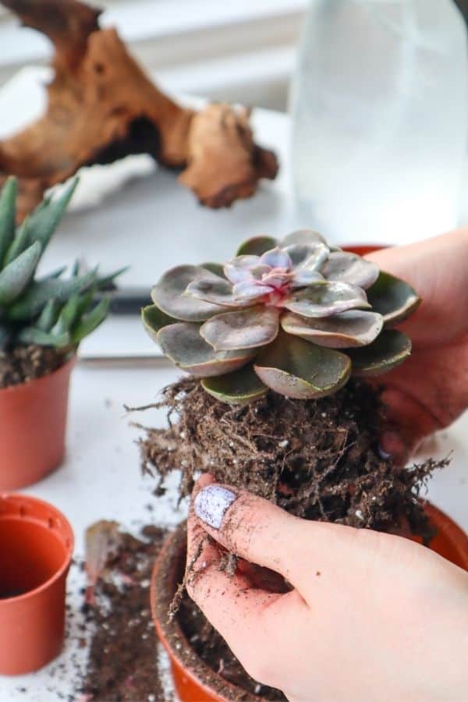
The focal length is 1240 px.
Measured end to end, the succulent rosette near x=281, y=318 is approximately 11.3 cm.
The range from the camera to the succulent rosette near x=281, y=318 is 52.6 cm.
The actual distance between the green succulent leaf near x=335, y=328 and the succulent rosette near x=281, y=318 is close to 2.7 cm.
